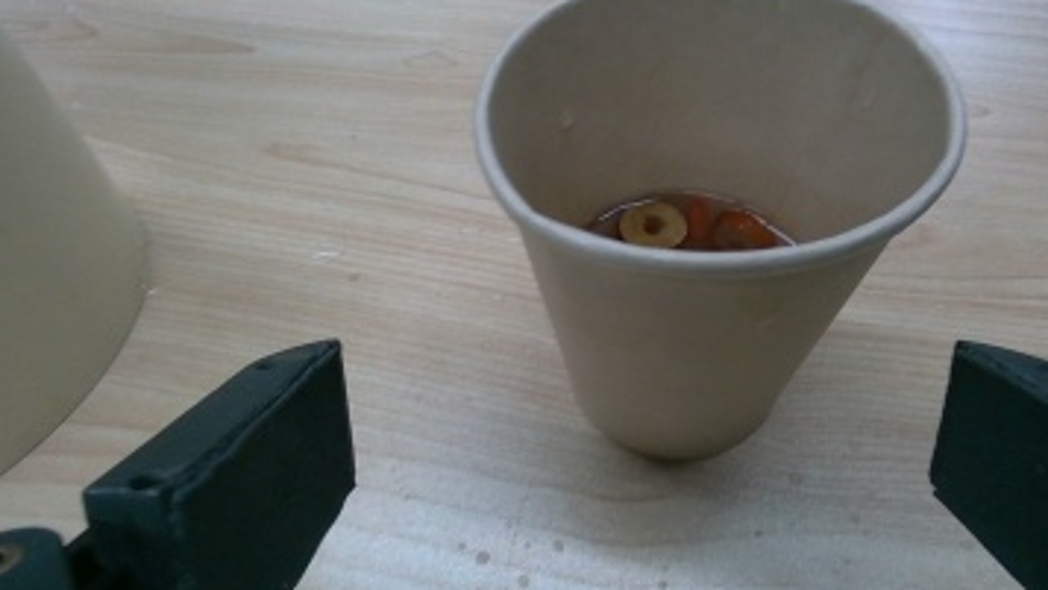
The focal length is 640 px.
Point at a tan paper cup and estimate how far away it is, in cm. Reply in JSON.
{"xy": [741, 86], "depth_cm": 13.3}
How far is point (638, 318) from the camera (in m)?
0.094
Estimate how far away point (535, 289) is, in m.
0.179
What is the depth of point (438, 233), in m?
0.192
